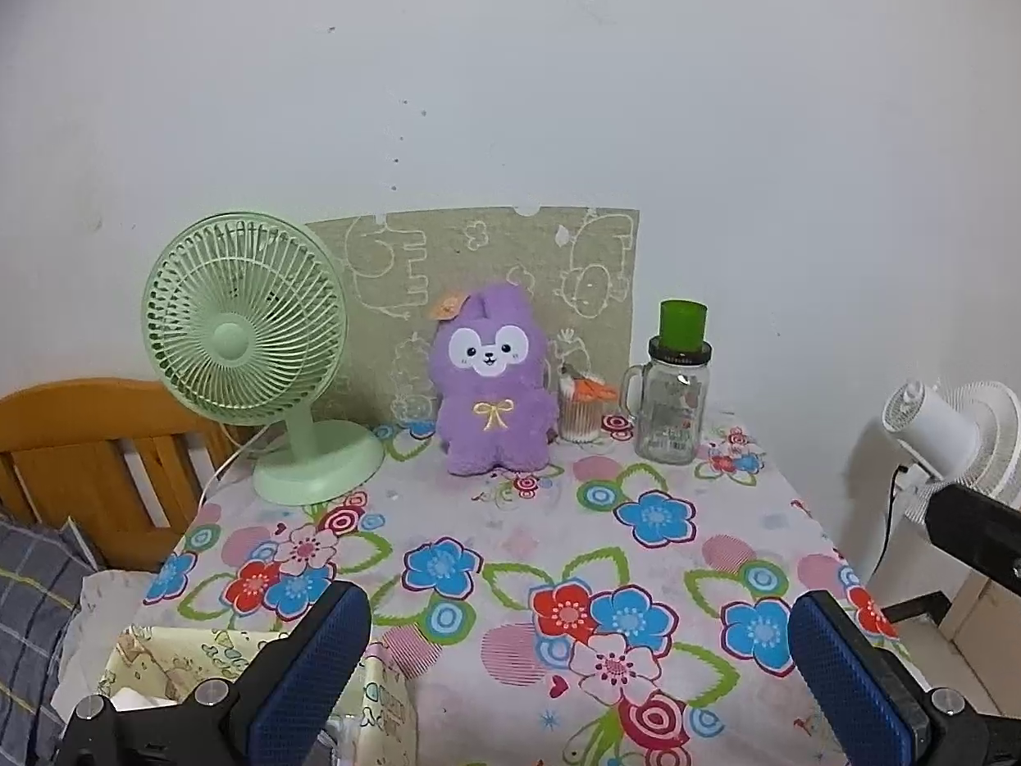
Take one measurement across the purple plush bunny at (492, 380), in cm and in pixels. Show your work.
Actual span ≈ 12.4 cm
Edge pixels: (436, 387), (543, 374)
Span in pixels = sqrt((543 - 436)^2 + (387 - 374)^2) = 108 px
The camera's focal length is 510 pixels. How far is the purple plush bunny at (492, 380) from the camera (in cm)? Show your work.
Distance from the camera = focal length * actual span / span in pixels = 510 * 12.4 / 108 = 58.6 cm
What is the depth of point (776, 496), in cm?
54.7
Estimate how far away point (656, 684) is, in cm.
33.8
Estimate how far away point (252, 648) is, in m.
0.241
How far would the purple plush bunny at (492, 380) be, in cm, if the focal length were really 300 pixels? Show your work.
Distance from the camera = focal length * actual span / span in pixels = 300 * 12.4 / 108 = 34.4 cm
